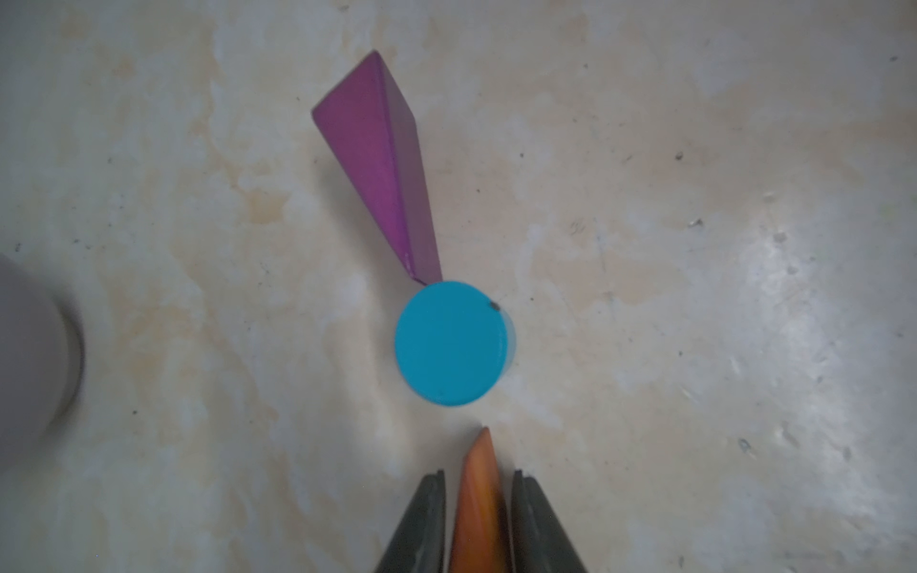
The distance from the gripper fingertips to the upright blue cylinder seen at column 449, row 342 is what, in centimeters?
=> 4.5 centimeters
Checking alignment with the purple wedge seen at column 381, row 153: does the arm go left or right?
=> left
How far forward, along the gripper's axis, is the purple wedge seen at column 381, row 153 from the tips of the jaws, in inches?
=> 1.3 inches
